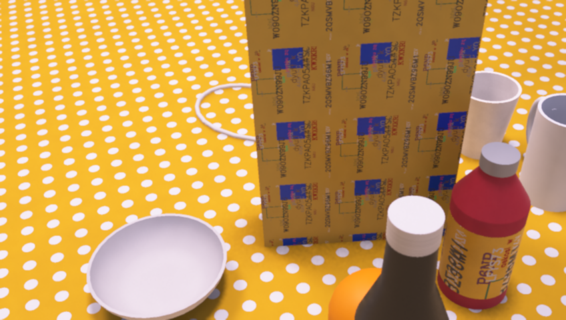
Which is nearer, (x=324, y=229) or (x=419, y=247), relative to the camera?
(x=419, y=247)

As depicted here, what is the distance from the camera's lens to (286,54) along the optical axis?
491 millimetres

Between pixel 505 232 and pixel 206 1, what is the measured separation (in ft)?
2.631

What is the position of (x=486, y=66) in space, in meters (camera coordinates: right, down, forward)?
(0.304, -0.140, 0.902)

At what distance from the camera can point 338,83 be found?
1.673ft

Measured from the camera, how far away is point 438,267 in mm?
579

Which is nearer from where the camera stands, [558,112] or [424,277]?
[424,277]

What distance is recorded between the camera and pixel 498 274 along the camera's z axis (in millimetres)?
526

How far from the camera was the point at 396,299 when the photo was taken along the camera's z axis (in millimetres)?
346

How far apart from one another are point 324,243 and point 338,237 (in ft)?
0.052

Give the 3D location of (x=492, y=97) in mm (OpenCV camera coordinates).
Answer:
(253, -76, 730)

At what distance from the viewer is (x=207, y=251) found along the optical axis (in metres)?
0.605

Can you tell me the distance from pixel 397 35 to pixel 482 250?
7.60 inches

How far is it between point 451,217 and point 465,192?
0.100 feet

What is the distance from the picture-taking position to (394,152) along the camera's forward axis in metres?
0.558

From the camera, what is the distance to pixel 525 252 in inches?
23.90

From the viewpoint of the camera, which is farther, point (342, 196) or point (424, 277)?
point (342, 196)
